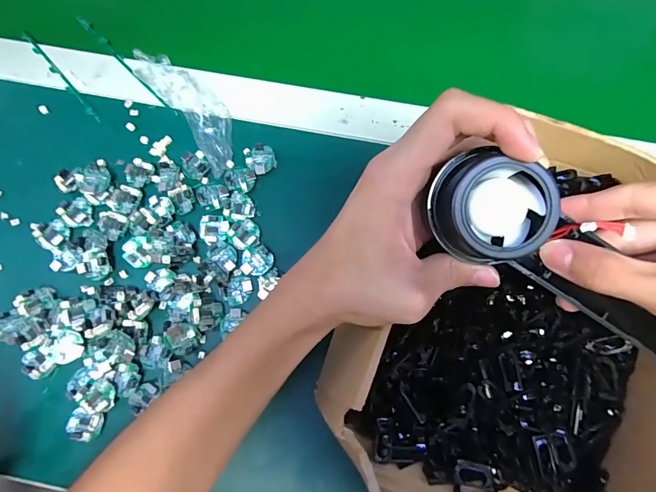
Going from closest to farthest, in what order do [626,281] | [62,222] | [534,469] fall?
[626,281]
[534,469]
[62,222]

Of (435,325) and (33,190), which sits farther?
(33,190)

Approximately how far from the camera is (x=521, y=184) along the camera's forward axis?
0.597 feet

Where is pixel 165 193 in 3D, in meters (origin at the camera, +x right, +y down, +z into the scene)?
(-0.130, -0.042, 0.318)

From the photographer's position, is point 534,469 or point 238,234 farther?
point 238,234

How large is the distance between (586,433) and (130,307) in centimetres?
32.4

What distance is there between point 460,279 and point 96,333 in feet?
0.823

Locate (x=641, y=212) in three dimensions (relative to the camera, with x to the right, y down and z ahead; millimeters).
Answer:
(154, -16, 191)

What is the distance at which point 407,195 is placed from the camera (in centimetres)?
17.8

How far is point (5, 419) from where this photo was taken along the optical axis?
0.959ft

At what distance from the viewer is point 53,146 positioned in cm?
35.1

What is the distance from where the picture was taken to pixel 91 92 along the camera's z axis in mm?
352

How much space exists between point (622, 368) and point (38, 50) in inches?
21.06

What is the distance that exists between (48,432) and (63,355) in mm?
55

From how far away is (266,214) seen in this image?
0.319m

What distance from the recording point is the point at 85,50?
1.195 feet

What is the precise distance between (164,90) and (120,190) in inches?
3.63

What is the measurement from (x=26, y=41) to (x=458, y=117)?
414 millimetres

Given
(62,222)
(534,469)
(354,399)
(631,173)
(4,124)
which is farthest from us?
(4,124)

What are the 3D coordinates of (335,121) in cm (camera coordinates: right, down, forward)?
(0.6, -10.7, 33.7)

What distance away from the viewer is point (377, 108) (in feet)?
1.110

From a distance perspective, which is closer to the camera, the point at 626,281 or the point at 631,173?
the point at 626,281

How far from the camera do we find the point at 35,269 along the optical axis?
0.309 meters
